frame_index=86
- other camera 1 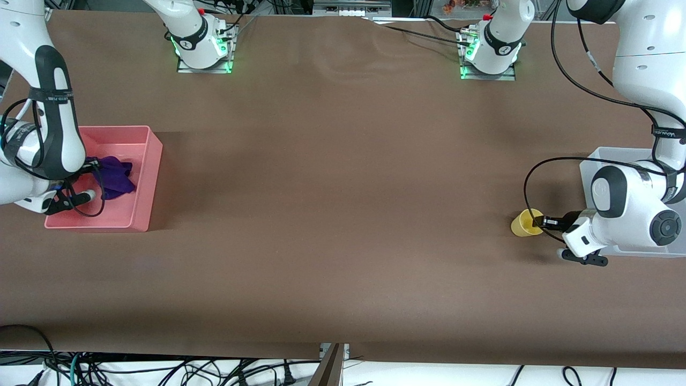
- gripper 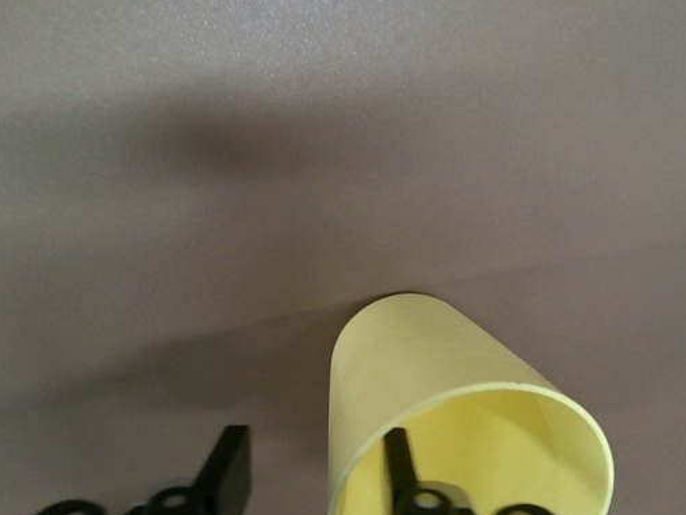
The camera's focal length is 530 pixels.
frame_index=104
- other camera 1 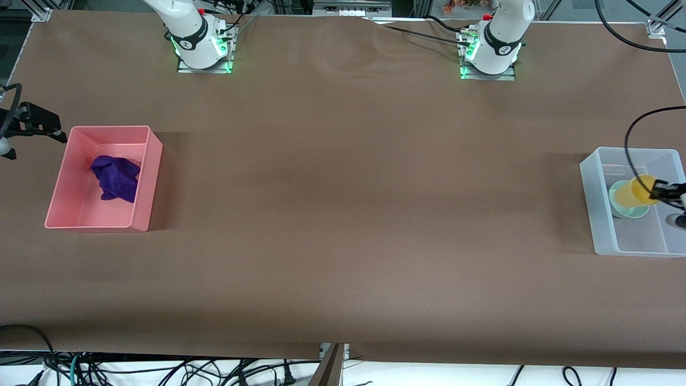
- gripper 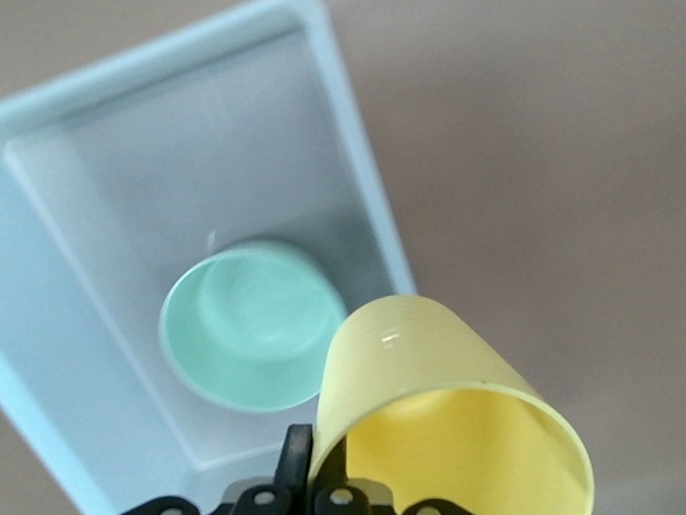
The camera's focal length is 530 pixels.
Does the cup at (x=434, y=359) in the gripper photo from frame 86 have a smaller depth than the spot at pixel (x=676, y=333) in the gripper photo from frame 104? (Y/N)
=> Y.
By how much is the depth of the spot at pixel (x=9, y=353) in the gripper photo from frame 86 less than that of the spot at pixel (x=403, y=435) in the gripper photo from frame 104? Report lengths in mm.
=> 29
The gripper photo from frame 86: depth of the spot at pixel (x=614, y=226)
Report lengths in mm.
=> 212
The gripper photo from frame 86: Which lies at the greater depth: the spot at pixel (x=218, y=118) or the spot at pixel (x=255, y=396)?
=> spot at pixel (x=255, y=396)
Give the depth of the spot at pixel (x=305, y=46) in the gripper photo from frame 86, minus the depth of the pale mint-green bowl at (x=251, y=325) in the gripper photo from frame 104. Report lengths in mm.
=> -221
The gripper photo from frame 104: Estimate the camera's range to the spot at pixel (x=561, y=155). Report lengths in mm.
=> 341
